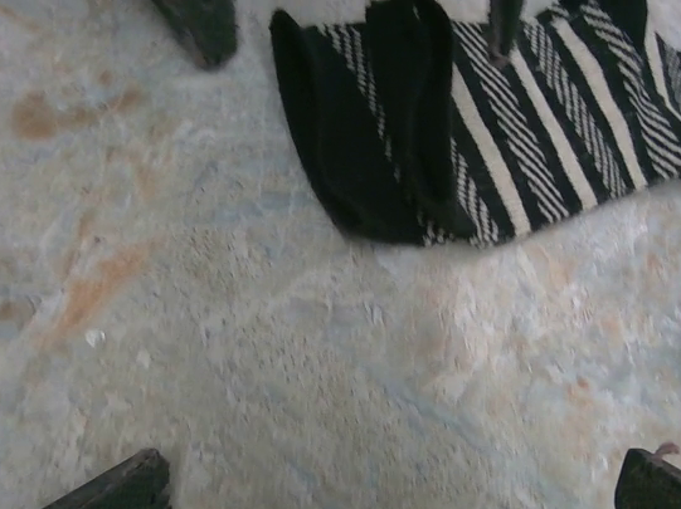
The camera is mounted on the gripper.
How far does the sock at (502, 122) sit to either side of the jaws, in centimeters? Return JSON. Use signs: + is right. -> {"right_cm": 4.1}
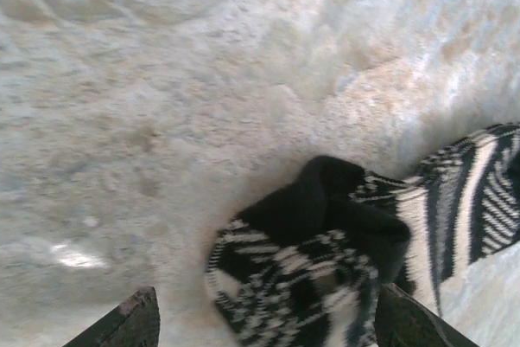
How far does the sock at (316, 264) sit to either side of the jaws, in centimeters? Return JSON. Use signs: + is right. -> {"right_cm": 1.4}
